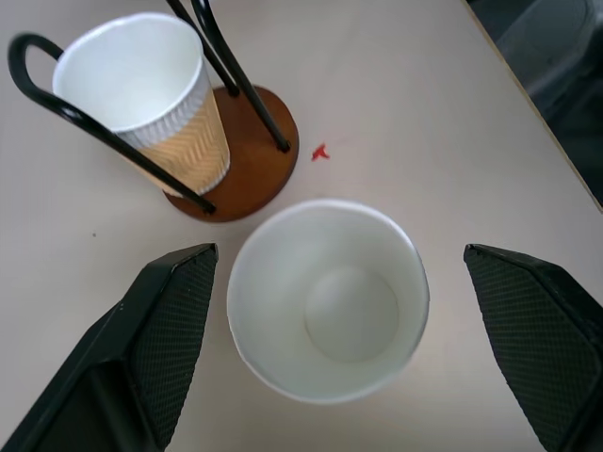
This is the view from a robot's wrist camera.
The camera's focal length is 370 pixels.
In the real world, how wide is the paper cup @ (327, 301)? Use inches. Leave out the unit. 2.9
